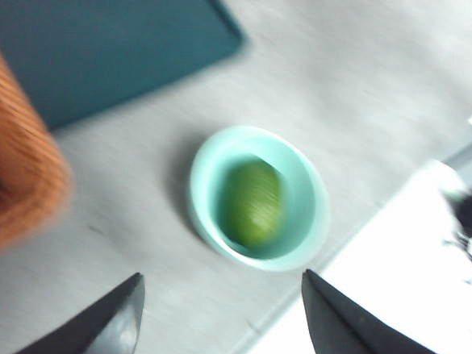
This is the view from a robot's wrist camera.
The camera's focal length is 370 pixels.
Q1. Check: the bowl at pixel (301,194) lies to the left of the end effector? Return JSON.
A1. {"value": false}

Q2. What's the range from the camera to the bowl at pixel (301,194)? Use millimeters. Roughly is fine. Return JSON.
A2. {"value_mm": 338}

